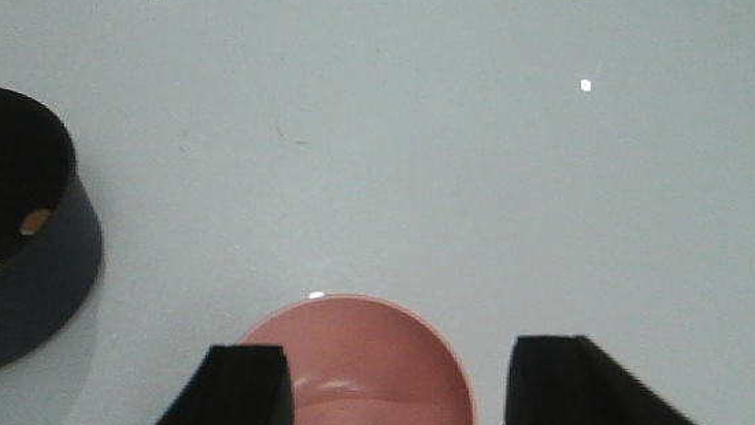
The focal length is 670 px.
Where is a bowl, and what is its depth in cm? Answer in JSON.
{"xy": [23, 222], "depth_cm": 46.7}
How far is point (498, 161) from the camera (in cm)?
53.0
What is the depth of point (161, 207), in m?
0.485
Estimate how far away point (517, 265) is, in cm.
46.6
